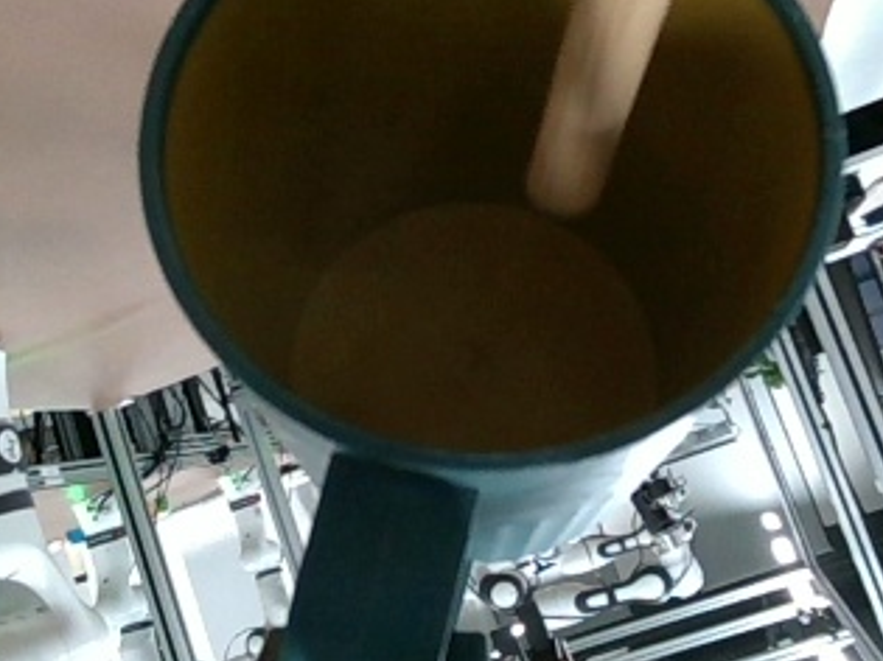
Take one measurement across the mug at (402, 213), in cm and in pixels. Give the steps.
Actual span: about 7.3 cm
Edges: (180, 9), (666, 454)
Span in pixels = sqrt((666 - 180)^2 + (454 - 9)^2) = 659 px
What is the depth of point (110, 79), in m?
0.680
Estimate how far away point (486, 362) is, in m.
0.186
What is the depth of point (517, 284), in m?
0.190
